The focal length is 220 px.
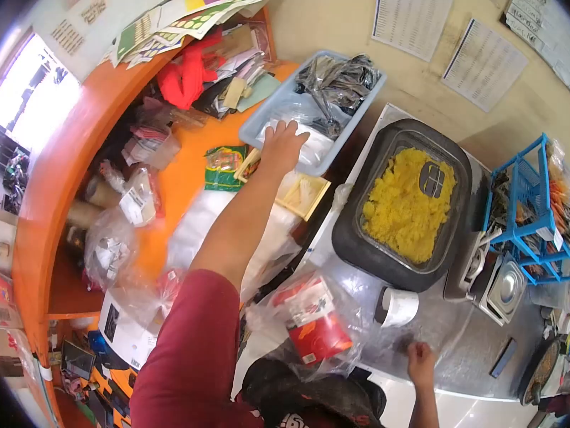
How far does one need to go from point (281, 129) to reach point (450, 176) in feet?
1.699

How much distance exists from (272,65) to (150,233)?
2.714 ft

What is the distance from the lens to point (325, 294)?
419 mm

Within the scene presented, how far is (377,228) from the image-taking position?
51.6 cm

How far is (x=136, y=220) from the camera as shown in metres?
0.607

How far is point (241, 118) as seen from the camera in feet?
2.438

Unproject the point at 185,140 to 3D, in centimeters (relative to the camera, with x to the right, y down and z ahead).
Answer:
(-37.8, -27.3, 73.0)

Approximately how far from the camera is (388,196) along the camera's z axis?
53.3cm

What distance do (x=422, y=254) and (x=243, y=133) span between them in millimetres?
606

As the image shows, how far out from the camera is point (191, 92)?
49.2cm

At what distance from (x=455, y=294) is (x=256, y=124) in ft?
2.634

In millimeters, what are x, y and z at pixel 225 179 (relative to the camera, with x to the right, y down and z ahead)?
(-172, -98, 615)

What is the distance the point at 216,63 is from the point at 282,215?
1.805ft

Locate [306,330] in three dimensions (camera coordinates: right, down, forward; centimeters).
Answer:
(4.0, 23.8, 40.2)

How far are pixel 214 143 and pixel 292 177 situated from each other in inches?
13.89

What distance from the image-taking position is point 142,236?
0.634 metres

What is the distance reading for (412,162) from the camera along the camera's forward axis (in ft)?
1.820

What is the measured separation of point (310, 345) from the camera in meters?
0.403
